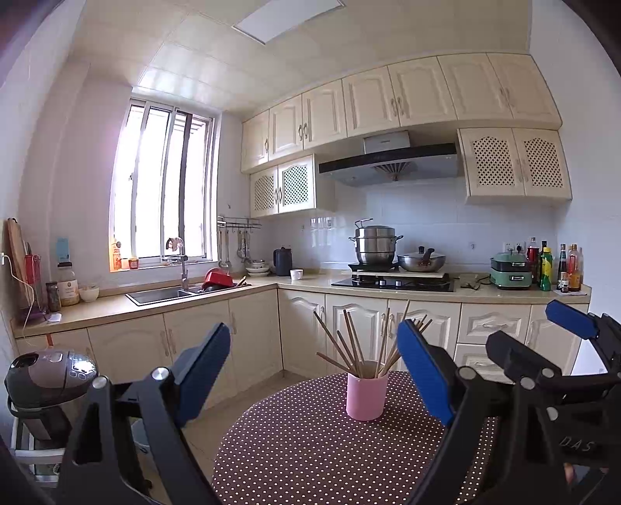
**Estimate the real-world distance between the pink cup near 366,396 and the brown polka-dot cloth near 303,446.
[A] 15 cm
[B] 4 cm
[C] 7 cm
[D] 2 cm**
[A]

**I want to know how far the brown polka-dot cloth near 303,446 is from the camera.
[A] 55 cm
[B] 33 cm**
[B]

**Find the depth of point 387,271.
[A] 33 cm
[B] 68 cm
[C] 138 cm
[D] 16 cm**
[C]

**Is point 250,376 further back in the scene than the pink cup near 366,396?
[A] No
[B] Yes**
[B]

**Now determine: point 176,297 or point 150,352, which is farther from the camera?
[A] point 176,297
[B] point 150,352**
[A]

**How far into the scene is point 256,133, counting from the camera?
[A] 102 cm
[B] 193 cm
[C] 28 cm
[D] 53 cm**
[B]

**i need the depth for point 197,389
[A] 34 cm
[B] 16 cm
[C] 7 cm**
[C]

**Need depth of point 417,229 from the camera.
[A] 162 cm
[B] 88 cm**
[A]

